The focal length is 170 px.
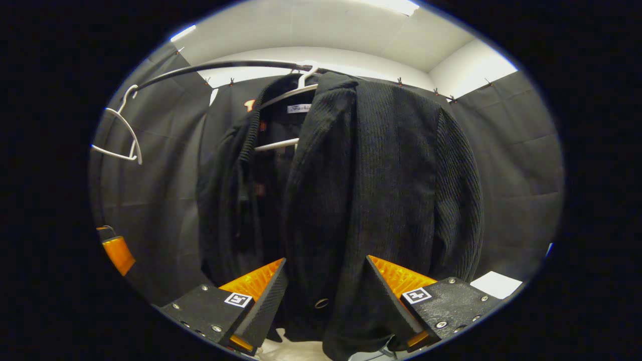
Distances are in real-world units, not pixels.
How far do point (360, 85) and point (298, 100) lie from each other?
0.374ft

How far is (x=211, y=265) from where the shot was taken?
21.0cm

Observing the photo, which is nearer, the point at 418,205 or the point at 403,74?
the point at 418,205

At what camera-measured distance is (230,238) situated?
0.667ft

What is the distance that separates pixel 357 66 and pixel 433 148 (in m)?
1.637

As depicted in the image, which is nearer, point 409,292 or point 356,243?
point 409,292

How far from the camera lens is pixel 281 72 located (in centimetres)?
97.2

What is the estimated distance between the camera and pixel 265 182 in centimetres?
22.5

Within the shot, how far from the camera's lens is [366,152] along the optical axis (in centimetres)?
15.4

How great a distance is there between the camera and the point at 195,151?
0.818 m

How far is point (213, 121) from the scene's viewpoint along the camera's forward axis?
2.914ft

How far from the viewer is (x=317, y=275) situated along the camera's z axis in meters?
0.154

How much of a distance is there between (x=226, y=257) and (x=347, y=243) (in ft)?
0.641

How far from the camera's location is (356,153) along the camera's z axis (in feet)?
0.515

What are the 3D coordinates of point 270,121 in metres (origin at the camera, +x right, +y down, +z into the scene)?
(-0.089, -0.123, 0.247)

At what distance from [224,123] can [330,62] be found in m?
1.183

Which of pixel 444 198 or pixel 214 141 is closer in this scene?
pixel 444 198

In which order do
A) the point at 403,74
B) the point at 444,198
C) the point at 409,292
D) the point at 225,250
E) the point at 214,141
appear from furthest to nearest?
1. the point at 403,74
2. the point at 214,141
3. the point at 225,250
4. the point at 444,198
5. the point at 409,292

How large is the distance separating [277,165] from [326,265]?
0.553 ft

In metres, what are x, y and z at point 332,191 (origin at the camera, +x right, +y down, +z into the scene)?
(0.010, 0.008, 0.154)

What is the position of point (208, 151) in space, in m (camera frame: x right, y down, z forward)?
(-0.767, -0.250, 0.872)

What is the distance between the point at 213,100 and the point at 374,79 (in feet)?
4.167

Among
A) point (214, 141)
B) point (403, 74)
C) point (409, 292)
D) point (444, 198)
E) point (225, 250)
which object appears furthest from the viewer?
point (403, 74)
